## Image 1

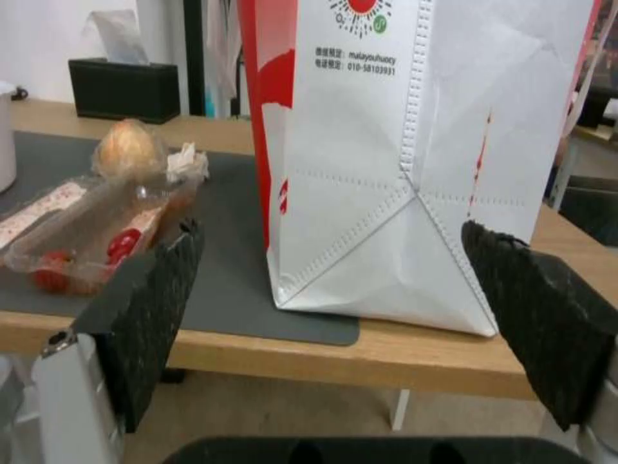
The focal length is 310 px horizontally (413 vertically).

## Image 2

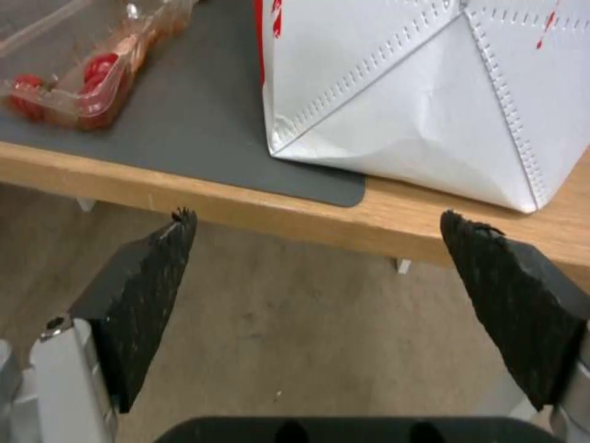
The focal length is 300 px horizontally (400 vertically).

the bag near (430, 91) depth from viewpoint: 18.1 cm
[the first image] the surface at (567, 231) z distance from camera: 47.7 cm
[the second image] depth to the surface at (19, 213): 115.9 cm
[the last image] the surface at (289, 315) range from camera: 106.1 cm
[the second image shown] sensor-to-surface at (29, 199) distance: 120.3 cm
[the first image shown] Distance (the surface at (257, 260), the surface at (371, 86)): 19.2 cm
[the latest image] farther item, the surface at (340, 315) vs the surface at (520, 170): the surface at (340, 315)
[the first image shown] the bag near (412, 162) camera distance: 23.5 cm
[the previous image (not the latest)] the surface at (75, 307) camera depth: 26.9 cm
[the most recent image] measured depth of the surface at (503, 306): 9.1 cm
